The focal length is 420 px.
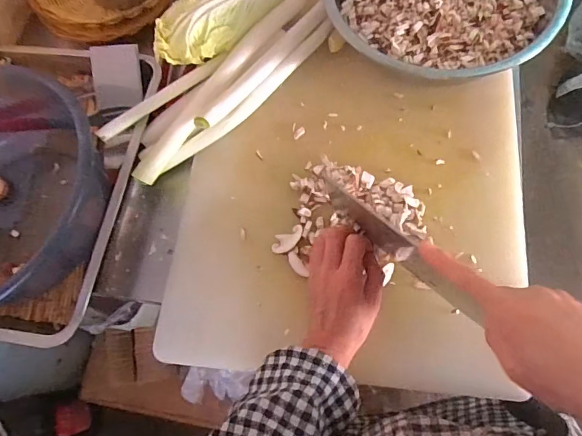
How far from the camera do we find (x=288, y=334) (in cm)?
48.7

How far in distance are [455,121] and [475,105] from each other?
0.120 ft

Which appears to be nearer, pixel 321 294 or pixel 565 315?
pixel 565 315

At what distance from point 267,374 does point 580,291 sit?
1249 mm

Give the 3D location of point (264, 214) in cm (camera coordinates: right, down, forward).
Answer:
(-3.2, -0.5, 52.9)

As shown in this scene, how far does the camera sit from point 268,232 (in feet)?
1.716

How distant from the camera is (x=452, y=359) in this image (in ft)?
1.523

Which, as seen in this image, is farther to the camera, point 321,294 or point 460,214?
point 460,214

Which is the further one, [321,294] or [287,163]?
[287,163]

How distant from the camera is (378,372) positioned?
0.470m

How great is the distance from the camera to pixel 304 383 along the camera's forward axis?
0.384m

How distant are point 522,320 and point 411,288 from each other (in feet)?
0.643

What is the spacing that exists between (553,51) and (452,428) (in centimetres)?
157.9

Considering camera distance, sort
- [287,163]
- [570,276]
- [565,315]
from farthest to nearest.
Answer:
[570,276] > [287,163] > [565,315]

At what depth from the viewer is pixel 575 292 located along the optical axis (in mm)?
1276

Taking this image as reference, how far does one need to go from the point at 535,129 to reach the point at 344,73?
1183 millimetres

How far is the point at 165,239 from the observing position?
55.5 centimetres

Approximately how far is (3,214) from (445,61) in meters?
0.608

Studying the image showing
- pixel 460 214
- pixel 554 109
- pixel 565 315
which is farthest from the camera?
pixel 554 109

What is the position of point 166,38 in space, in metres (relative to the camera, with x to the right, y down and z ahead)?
(-0.157, -0.228, 0.541)

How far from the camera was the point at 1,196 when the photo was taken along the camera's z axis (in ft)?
1.931

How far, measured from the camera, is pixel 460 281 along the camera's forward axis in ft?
1.035

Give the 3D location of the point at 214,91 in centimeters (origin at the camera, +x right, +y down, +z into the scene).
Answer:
(-9.8, -16.6, 55.2)
